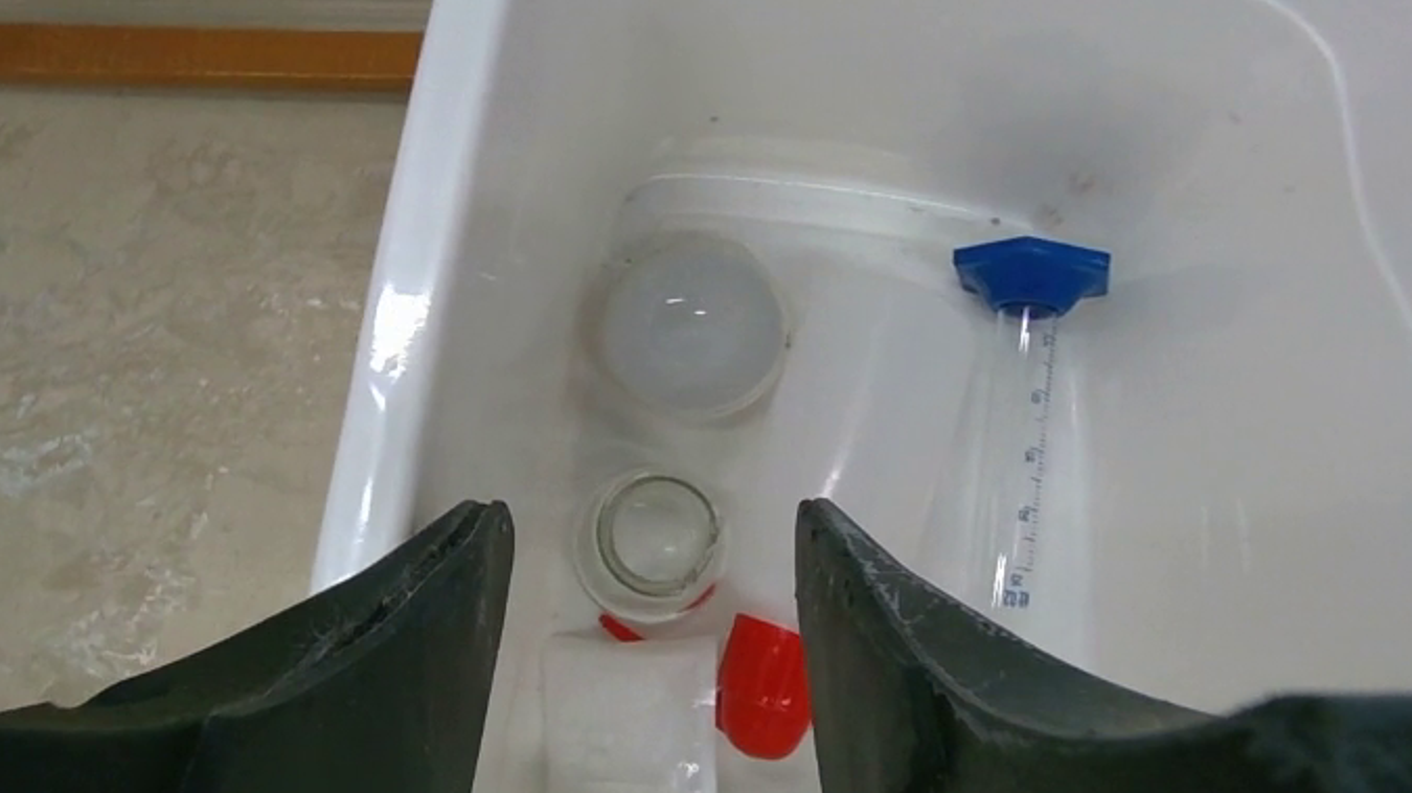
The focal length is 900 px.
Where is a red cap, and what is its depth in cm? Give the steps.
Position in the image: (764, 704)
Opposite edges: (764, 622), (764, 758)
Size in the image = 758 − 622 = 136 px
Physical size ≈ 3.9 cm
Distance = focal length × physical size / size in the image = 900 × 3.9 / 136 = 25.8 cm
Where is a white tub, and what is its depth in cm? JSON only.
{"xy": [1201, 65], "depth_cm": 25.5}
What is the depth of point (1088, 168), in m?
0.315
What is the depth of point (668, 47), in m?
0.271
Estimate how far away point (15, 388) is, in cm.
30.3
